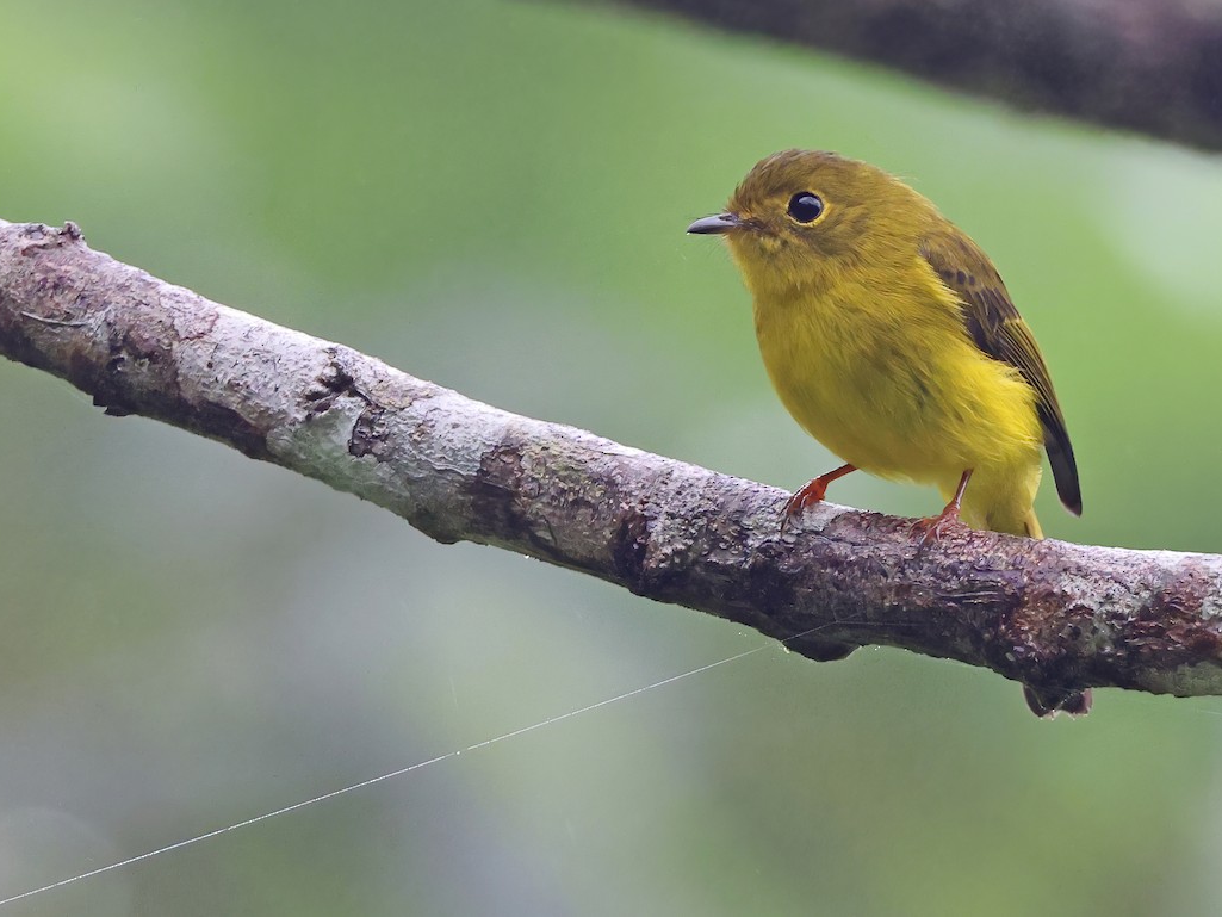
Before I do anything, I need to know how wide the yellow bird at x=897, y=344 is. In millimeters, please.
41 mm
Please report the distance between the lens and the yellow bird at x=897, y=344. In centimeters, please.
I'd estimate 29.0 cm.
